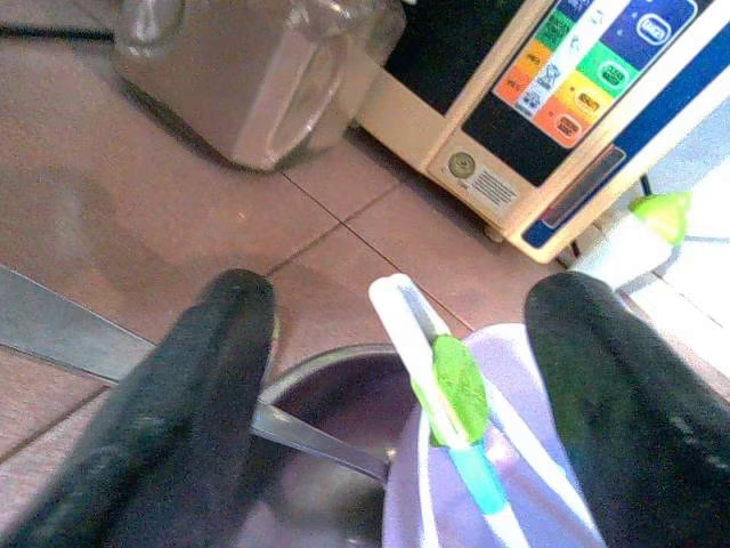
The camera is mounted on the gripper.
Tell me how far into the scene the surface at x=696, y=209 sits, measured from the camera. I need it in cm. 43.7 centimeters.
Estimate the distance from the camera to the surface at x=348, y=113. I need it in cm. 28.8 centimeters.
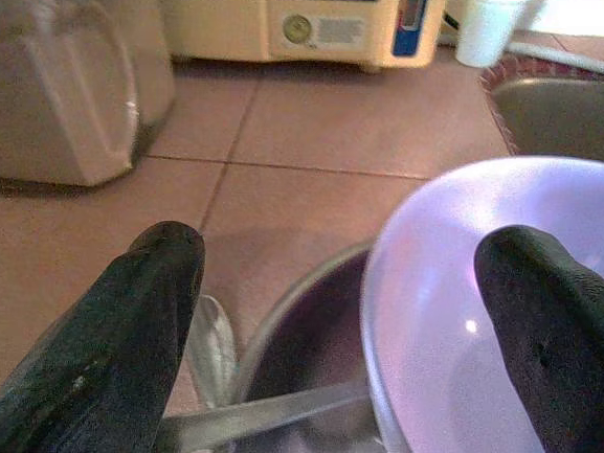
Tell me how far into the scene the surface at x=230, y=350 sits, measured from the camera. I need it in cm. 16.9 centimeters.
Estimate the distance from the camera to the surface at x=482, y=292. I need it in cm. 9.9 centimeters.
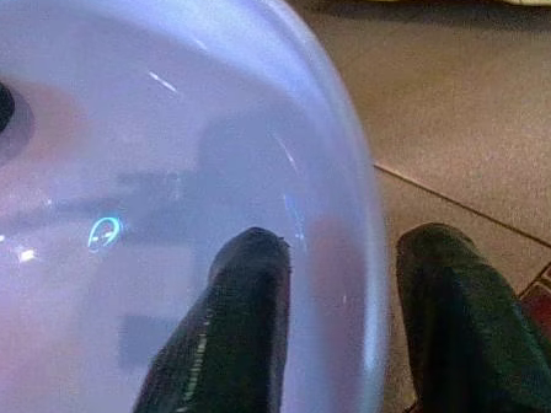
Tell me how far into the scene the surface at x=94, y=146 sits, measured from the camera. I need it in cm. 14.5 centimeters.
Estimate the distance from the camera to the surface at x=426, y=247. I need it in cm. 8.6 centimeters.
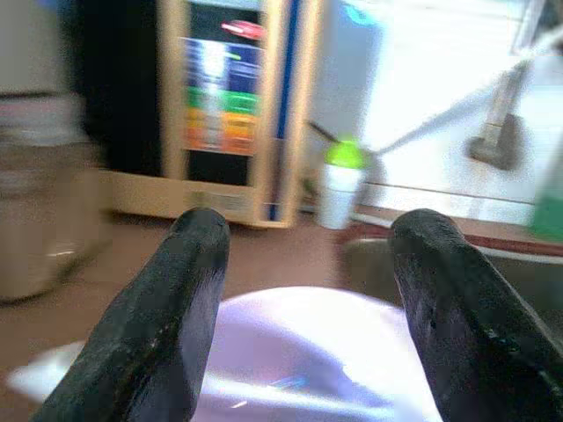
Tell me how far into the scene the surface at x=244, y=199 sits, measured from the camera. I need it in cm. 36.3 centimeters.
Estimate the distance from the camera to the surface at x=198, y=156. I need it in cm. 34.6 centimeters.
